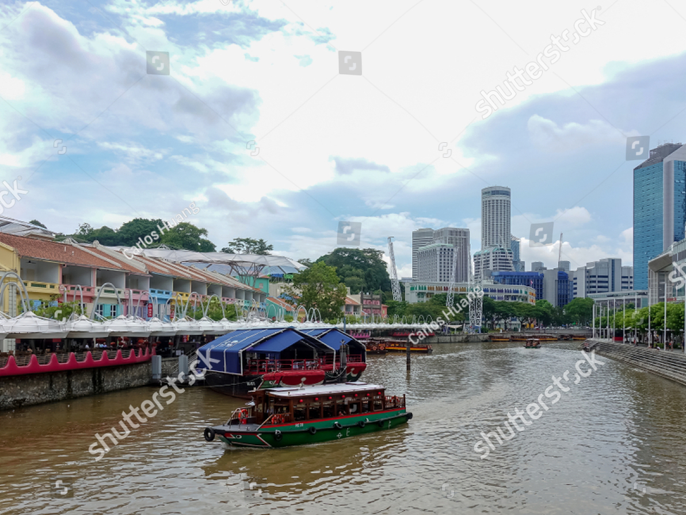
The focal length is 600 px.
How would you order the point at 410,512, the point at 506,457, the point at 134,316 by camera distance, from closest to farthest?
1. the point at 410,512
2. the point at 506,457
3. the point at 134,316

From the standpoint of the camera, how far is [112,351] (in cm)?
3686

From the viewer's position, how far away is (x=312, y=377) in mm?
31687

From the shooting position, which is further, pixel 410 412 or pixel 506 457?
pixel 410 412

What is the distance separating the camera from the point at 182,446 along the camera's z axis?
22.5 m

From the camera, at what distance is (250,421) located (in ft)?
75.5

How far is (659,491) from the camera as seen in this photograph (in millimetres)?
17463

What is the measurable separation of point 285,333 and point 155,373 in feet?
33.5

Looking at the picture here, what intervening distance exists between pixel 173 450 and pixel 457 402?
18268 millimetres

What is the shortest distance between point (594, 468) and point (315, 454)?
9631 millimetres

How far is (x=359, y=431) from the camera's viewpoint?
24.9m

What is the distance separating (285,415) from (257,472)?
3.45m

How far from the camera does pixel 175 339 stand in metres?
50.1

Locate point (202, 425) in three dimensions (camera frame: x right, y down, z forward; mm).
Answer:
(-6255, 7516, 26640)

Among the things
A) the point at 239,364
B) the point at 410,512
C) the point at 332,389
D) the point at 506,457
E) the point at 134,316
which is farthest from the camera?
the point at 134,316

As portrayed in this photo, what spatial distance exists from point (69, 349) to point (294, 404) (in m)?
21.9

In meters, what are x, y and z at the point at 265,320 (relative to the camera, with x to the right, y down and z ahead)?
(-8.32, 6.78, 64.15)

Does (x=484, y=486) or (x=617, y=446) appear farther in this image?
(x=617, y=446)

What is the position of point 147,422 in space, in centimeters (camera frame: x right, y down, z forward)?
(-895, 753, 2729)

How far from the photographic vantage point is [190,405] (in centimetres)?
3273

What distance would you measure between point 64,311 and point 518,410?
3187 cm

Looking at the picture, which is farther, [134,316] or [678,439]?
[134,316]

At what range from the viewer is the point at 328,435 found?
2342cm
